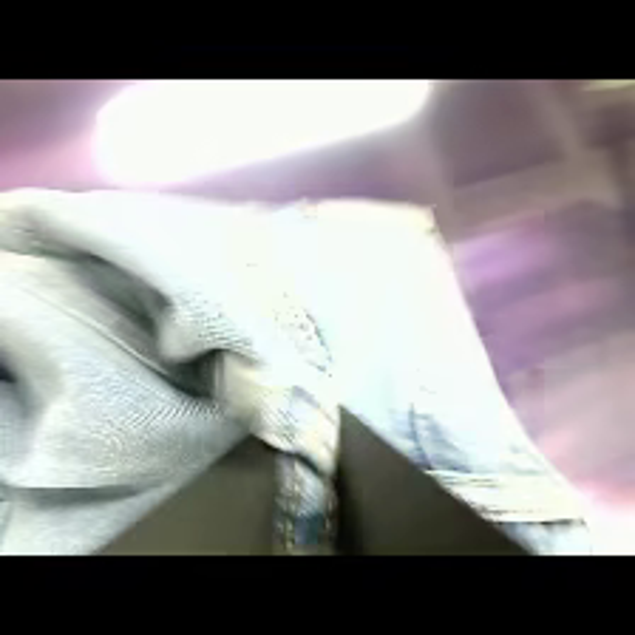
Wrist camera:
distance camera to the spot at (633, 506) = 36.4 cm.
